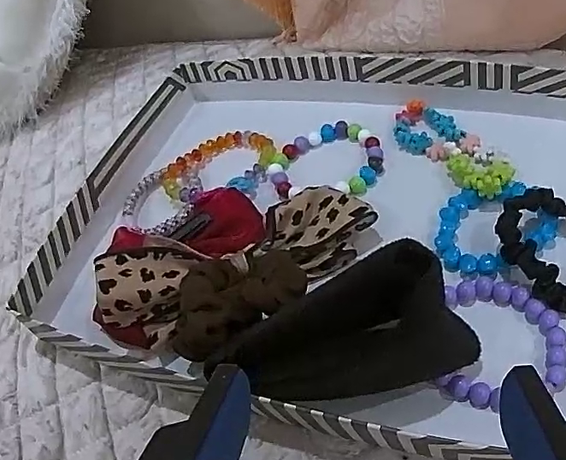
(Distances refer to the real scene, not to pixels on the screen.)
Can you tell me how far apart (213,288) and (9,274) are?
216 mm

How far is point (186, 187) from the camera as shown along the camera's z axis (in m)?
0.326

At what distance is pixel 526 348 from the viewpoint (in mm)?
210

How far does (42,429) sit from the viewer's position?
0.258 meters

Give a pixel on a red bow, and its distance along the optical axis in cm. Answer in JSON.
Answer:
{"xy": [214, 232], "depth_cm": 28.9}

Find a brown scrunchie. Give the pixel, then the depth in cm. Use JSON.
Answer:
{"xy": [239, 296], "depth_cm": 22.7}

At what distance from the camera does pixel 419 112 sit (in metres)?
0.325

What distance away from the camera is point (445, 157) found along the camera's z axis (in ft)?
0.972

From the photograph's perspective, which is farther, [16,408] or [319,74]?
[319,74]

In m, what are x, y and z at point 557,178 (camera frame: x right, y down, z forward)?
(0.153, -0.030, 0.266)

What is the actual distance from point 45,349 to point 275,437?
0.536ft

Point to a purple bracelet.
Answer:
[521, 330]

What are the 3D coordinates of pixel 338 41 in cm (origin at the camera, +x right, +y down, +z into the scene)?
(4.3, -15.8, 42.0)

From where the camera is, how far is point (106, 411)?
257 millimetres

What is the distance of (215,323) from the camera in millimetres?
216

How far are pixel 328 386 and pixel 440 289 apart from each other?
0.056 metres

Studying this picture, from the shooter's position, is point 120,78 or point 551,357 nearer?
point 551,357

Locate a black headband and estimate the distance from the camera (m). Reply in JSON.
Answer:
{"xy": [363, 330], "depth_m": 0.197}

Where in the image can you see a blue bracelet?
(470, 236)

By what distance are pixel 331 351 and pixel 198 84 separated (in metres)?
0.271

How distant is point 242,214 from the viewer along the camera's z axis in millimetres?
292

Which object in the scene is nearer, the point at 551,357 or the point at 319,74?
the point at 551,357
